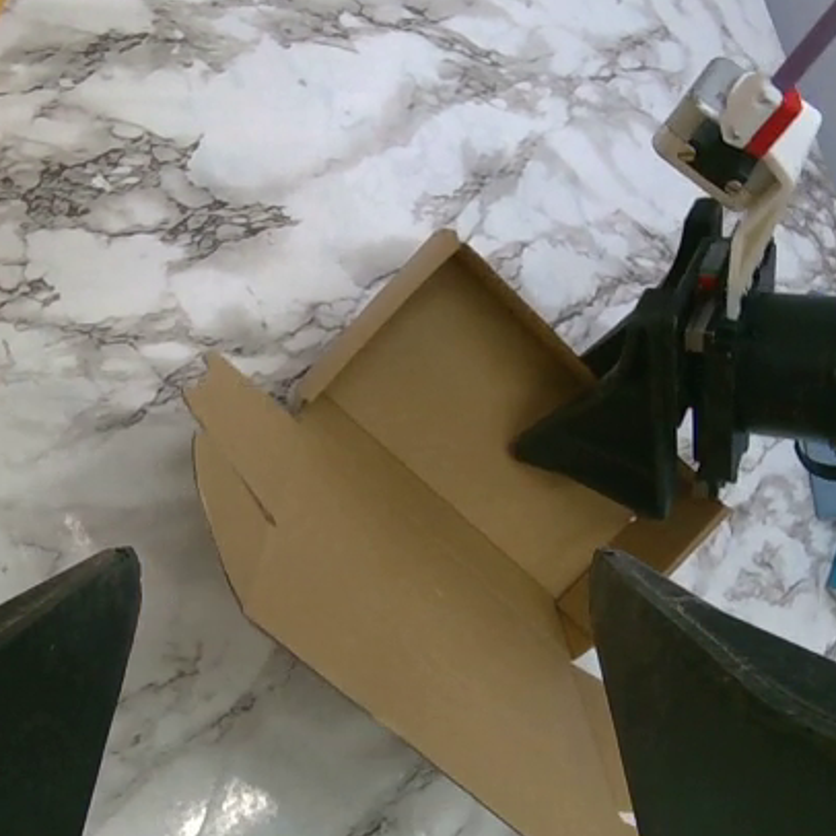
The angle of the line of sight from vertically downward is 38 degrees.
